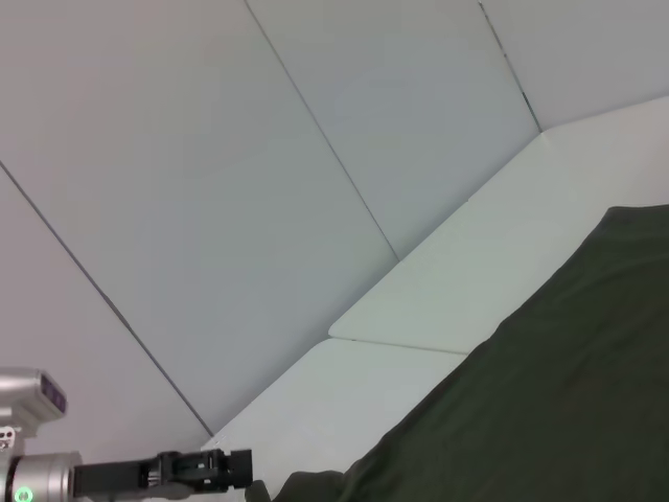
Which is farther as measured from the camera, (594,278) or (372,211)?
(372,211)

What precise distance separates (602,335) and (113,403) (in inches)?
21.35

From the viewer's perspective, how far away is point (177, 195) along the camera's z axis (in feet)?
2.606

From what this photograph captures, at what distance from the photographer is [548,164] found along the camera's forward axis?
953mm

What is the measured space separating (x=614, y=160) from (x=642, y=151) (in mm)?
35

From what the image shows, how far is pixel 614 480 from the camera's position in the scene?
40.3cm

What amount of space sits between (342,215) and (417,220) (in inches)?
5.44

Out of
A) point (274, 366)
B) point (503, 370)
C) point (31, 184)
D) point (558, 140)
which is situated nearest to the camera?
point (503, 370)

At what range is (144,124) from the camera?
0.771 metres

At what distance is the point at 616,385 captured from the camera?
474 millimetres

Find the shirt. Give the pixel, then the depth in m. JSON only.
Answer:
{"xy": [544, 419], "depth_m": 0.486}

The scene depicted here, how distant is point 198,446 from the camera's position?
0.801 meters

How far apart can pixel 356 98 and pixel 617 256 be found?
0.456m

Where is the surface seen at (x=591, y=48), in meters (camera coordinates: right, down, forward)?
(0.374, -0.304, 0.953)

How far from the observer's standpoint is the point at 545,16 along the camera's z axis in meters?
0.963

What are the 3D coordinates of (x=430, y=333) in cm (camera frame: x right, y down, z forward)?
(10.0, 9.0, 70.7)

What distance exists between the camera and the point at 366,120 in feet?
3.096

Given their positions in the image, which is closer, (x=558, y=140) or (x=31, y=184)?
(x=31, y=184)
